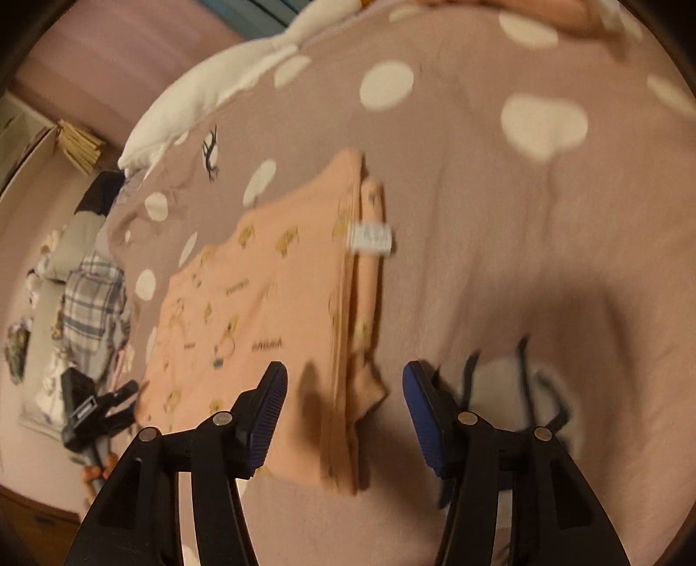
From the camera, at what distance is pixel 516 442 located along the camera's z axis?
0.066 m

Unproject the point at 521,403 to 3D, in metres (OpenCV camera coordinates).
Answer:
(0.068, 0.041, 0.083)

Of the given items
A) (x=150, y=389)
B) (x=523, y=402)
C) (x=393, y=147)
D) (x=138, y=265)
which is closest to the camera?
(x=523, y=402)

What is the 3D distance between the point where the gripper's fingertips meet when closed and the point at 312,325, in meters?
0.035

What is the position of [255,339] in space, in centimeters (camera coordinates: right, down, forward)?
(-6.4, 2.8, 18.0)

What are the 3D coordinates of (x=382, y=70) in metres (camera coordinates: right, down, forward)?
(0.039, -0.251, 0.214)

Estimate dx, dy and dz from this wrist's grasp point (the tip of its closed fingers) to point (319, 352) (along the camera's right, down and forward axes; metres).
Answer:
(-0.016, -0.009, 0.009)

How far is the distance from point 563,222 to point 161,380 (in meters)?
0.404

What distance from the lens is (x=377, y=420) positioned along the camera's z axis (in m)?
0.117

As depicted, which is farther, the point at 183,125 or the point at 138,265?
the point at 138,265

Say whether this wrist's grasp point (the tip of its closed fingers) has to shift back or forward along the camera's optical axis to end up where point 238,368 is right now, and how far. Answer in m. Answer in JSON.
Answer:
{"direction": "forward", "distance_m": 0.050}

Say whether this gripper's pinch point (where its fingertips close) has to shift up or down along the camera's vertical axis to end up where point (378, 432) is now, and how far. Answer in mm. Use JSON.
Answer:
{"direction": "down", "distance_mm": 25}

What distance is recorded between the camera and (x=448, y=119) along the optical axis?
0.525 feet

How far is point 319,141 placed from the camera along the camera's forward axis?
0.258 meters

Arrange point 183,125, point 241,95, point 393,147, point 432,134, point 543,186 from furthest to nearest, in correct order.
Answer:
point 183,125
point 241,95
point 393,147
point 432,134
point 543,186

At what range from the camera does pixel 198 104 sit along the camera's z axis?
1.357 feet

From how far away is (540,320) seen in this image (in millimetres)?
89

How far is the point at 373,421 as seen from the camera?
118mm

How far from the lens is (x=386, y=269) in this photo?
0.147 meters

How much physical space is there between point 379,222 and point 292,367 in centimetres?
9.9

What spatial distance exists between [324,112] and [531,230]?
0.890 feet

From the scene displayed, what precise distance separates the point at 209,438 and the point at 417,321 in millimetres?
101

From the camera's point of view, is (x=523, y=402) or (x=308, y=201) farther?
(x=308, y=201)

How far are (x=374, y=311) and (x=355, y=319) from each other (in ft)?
0.037

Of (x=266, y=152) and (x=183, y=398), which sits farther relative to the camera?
(x=266, y=152)

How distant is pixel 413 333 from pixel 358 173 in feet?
0.435

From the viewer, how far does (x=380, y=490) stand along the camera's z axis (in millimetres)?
100
